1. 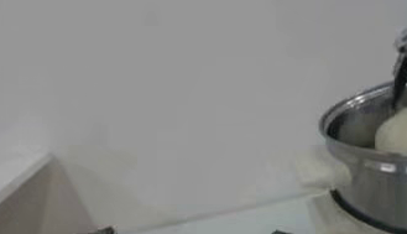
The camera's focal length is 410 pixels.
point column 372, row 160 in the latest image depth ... 34.2 centimeters
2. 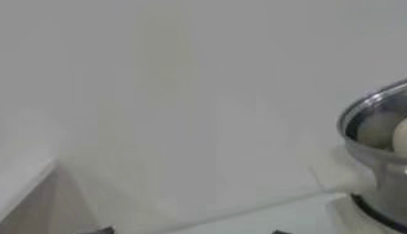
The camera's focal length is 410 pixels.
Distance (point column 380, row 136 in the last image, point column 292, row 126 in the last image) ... 24.7 centimeters
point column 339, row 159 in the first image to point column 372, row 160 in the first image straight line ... 4.9 centimeters
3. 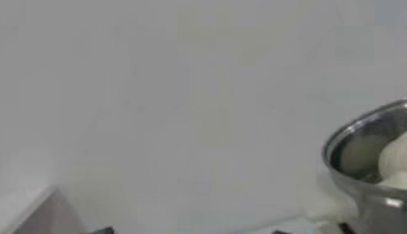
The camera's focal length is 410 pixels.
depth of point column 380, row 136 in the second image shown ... 49.1 centimeters
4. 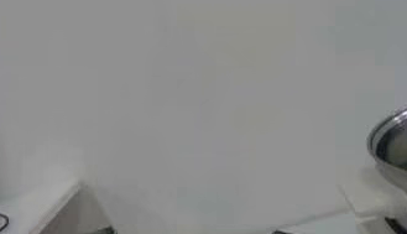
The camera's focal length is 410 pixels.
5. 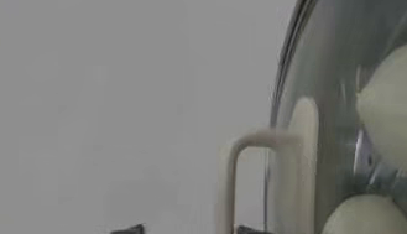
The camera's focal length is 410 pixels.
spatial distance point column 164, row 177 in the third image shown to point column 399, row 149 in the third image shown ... 42.0 centimeters
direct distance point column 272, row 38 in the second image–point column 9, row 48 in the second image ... 46.8 centimeters
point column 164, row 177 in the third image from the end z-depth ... 76.1 centimeters
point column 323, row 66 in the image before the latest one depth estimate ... 69.4 centimeters
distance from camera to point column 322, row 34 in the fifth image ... 27.5 centimeters
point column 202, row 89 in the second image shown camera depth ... 72.4 centimeters
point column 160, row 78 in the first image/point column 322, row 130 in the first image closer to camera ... point column 322, row 130 in the first image
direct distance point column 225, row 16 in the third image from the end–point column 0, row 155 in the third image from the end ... 49.8 centimeters
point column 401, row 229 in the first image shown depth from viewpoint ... 34.1 centimeters
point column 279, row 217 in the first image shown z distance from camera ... 71.4 centimeters
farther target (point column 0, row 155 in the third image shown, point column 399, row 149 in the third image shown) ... point column 0, row 155 in the third image shown
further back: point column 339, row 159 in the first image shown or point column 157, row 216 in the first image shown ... point column 157, row 216 in the first image shown
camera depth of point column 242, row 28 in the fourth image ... 69.4 centimeters
